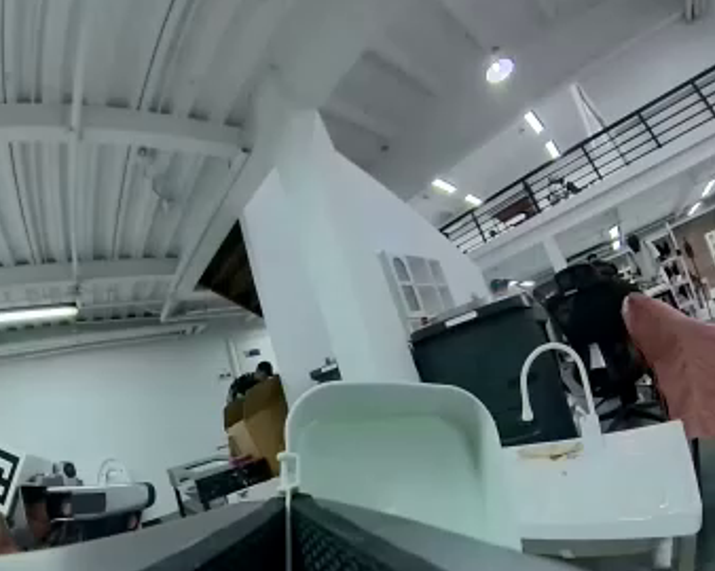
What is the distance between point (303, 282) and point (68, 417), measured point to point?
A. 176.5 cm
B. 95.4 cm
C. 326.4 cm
C
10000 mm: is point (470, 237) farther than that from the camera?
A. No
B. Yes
A
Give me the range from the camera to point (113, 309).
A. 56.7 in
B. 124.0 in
B
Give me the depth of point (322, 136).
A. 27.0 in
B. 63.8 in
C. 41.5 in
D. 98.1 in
B
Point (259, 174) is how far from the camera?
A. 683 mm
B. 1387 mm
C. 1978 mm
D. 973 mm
C
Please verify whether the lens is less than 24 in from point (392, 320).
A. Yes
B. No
B
